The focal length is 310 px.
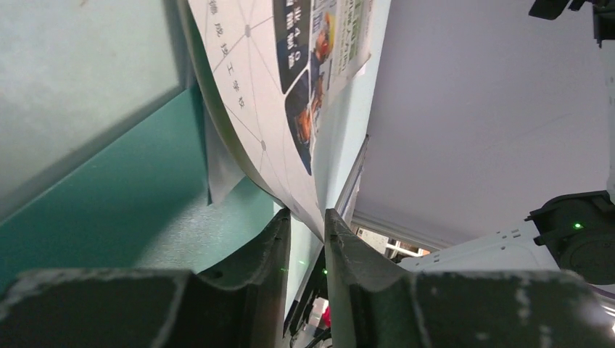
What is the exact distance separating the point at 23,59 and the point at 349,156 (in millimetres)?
469

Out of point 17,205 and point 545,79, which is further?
point 545,79

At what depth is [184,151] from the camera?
0.107m

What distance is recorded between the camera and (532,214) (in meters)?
0.390

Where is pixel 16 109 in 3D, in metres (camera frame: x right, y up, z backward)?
(-0.055, 0.012, -0.058)

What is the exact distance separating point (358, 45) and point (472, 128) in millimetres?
363

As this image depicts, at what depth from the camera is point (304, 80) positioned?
19.4cm

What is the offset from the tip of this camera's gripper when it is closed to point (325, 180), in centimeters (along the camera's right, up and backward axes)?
(2.0, 1.2, -21.5)

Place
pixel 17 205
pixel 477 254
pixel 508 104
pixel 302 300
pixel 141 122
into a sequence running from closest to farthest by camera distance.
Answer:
pixel 17 205
pixel 141 122
pixel 477 254
pixel 302 300
pixel 508 104

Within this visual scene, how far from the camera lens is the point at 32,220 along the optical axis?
6.6 cm

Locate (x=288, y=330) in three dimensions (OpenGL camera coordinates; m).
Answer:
(-0.029, -0.210, -0.419)

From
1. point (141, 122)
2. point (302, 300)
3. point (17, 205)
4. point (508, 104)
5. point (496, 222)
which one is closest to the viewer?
point (17, 205)

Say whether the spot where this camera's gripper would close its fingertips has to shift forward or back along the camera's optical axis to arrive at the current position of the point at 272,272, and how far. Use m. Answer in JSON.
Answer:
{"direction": "back", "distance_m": 0.070}

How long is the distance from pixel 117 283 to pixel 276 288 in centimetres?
6.2

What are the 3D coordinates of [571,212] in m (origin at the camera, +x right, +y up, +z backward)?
(0.302, -0.044, -0.357)

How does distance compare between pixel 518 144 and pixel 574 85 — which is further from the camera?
pixel 518 144

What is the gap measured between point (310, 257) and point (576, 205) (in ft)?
1.078

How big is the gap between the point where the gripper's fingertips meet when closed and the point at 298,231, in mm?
171

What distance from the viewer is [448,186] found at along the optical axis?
695 mm

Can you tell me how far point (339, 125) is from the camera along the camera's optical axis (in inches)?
13.66

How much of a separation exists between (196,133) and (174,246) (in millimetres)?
44

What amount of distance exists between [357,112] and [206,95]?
0.352m

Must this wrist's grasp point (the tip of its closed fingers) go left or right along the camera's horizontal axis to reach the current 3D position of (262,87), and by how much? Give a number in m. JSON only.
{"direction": "left", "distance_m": 0.019}

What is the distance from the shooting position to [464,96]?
535mm

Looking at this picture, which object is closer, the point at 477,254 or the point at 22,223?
the point at 22,223

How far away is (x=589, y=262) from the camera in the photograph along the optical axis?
0.323 metres

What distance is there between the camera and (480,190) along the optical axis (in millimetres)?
669
